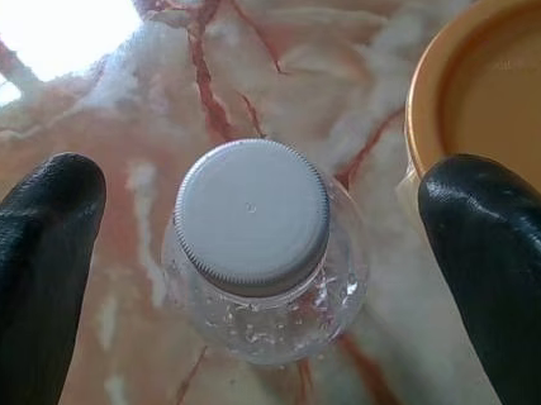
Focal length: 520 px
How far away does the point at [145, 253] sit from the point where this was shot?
9.0 inches.

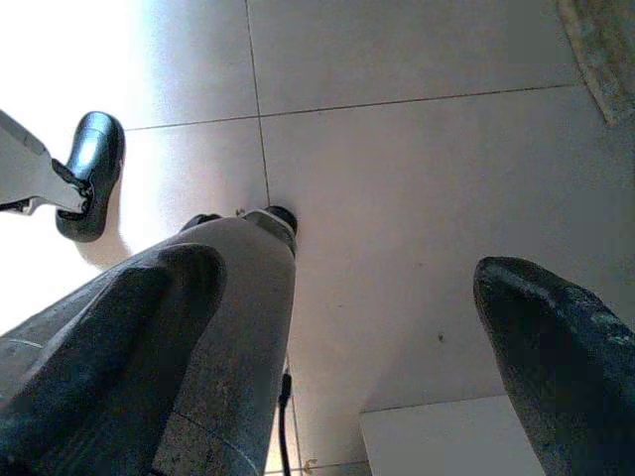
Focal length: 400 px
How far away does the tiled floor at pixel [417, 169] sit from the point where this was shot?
23.4 inches.

